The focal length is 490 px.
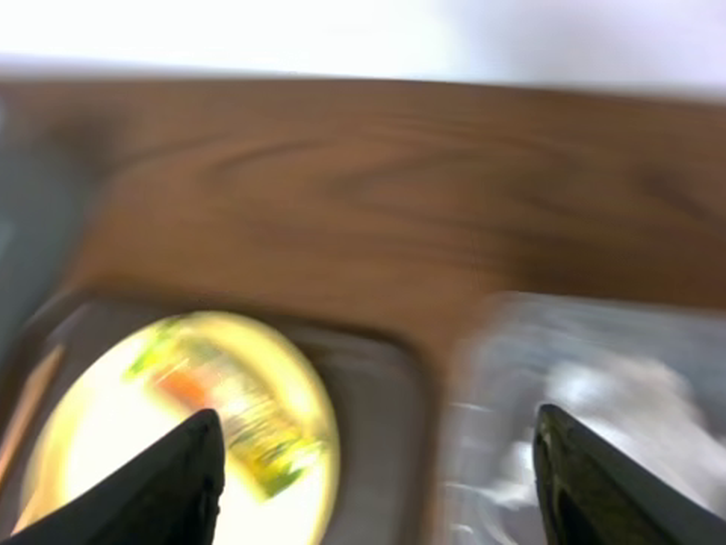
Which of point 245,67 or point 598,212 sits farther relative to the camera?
point 245,67

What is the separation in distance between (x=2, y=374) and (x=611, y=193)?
0.444 metres

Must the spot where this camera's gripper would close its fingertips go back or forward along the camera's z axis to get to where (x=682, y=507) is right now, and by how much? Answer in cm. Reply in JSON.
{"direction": "back", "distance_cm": 3.7}

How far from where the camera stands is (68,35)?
39.8 cm

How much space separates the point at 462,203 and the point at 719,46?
201 mm

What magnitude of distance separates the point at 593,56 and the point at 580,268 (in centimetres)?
15.6

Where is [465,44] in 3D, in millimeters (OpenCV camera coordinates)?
(74, -165, 353)

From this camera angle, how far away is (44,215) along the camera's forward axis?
0.370m

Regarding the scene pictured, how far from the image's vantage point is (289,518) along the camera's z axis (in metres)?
0.284

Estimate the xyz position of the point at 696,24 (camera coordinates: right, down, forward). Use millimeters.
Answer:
(216, -160, 311)

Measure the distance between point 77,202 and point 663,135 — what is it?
17.84 inches

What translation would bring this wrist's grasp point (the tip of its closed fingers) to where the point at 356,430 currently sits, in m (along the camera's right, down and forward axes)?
(-0.005, 0.064, 0.210)

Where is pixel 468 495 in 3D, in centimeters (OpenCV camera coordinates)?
(6.0, 12.7, 27.9)

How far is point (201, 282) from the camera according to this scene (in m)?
0.359

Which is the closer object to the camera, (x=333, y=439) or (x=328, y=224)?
(x=333, y=439)

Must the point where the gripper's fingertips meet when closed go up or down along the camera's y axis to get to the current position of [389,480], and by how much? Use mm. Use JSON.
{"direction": "down", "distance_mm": 90}

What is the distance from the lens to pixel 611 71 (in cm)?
35.8

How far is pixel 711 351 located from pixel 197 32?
0.417 meters

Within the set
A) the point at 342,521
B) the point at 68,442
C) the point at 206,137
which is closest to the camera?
the point at 342,521

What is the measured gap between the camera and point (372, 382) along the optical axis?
31.4 cm

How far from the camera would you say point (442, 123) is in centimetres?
37.5

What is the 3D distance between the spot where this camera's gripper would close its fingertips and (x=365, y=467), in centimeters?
21.8

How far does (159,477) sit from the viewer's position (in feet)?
0.226

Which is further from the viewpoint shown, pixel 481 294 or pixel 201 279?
pixel 201 279

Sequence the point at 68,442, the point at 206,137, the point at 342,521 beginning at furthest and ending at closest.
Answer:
the point at 206,137, the point at 68,442, the point at 342,521

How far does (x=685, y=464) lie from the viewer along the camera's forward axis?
24.4 cm

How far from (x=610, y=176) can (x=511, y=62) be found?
0.111 metres
